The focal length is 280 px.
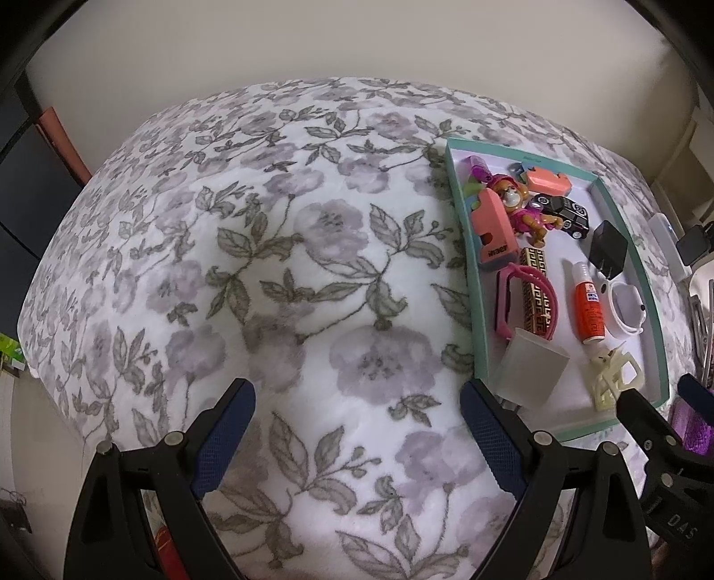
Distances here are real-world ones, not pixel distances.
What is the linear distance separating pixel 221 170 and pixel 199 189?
0.04 metres

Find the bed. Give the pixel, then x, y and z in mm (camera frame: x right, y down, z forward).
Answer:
(268, 268), at (-74, -32, 224)

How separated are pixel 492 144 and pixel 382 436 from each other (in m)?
0.31

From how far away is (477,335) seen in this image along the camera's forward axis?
173mm

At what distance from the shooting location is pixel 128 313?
21.6 cm

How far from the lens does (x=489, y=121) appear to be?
0.31 metres

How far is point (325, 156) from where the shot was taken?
281mm

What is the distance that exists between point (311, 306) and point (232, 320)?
0.221 feet

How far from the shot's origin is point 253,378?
7.37 inches

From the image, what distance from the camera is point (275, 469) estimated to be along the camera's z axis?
0.16 m

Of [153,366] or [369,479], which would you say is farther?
[153,366]

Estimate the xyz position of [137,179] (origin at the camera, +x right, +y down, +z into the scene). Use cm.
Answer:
(-37.6, -21.9, 32.2)

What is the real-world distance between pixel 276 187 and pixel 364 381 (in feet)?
0.71

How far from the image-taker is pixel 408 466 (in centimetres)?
15.8

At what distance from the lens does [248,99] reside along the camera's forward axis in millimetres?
390

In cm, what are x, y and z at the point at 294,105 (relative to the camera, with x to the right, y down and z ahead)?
(-10.1, -33.1, 35.3)

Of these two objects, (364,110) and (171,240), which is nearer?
(171,240)

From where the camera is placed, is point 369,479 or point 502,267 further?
point 502,267
